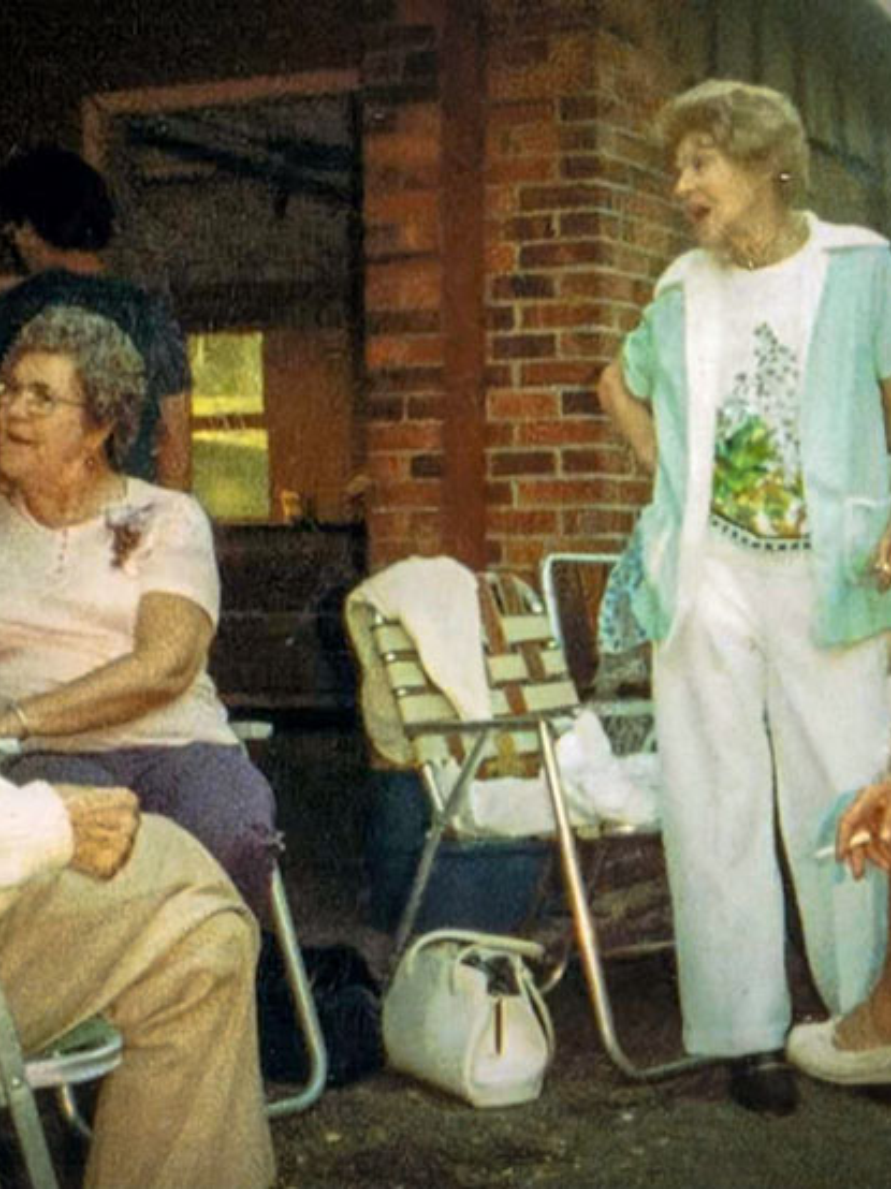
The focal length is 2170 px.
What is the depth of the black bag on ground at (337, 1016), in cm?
432.4
